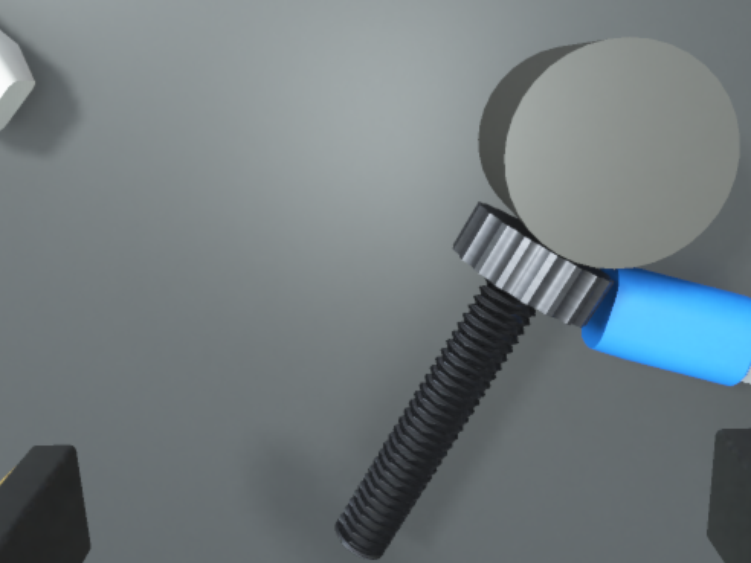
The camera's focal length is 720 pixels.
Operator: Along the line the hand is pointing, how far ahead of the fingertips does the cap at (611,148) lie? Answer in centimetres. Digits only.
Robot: 1.0
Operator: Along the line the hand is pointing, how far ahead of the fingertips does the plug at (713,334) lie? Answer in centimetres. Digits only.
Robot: 2.4
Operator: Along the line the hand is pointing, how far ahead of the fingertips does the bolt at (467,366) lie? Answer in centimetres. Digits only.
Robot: 2.1
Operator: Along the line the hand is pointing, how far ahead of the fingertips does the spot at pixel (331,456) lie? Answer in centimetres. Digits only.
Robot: 3.5
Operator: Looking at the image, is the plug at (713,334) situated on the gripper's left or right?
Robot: right
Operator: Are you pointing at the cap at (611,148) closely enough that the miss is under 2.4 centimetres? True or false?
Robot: false
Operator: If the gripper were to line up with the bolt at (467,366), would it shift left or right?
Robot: right
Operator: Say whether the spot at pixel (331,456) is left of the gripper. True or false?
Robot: true
